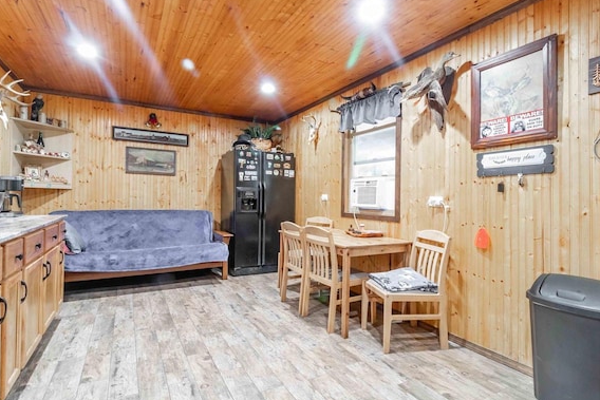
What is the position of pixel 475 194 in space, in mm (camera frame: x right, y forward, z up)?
(1345, 2436, 40)

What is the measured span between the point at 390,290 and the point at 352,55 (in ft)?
7.17

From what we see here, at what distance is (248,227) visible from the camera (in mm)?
4647

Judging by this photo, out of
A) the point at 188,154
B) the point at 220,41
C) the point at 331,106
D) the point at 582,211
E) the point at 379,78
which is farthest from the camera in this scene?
the point at 188,154

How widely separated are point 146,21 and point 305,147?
2726 millimetres

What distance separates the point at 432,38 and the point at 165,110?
3.86 meters

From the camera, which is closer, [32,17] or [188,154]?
[32,17]

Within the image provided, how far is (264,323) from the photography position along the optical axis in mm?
2860

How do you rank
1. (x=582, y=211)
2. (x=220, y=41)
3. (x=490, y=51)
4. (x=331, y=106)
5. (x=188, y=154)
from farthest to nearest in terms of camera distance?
(x=188, y=154) → (x=331, y=106) → (x=220, y=41) → (x=490, y=51) → (x=582, y=211)

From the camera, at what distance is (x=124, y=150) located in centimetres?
458

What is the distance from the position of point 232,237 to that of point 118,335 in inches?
84.4

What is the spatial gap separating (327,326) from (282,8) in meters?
2.55

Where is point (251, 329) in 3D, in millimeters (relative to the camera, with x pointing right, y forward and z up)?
(-415, 2721, -1120)

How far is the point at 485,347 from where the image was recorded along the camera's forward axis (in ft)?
7.69

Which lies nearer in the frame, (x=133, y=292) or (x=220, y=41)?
(x=220, y=41)

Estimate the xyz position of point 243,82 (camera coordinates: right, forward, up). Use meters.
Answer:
(-0.68, 3.81, 1.41)

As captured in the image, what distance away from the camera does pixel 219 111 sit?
5062 mm

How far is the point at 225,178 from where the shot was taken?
492 cm

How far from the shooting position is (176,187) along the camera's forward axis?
4930 millimetres

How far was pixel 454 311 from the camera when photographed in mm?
2567

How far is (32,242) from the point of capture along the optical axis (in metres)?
1.94

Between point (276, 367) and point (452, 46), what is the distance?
283 cm

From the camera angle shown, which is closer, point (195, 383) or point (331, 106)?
point (195, 383)
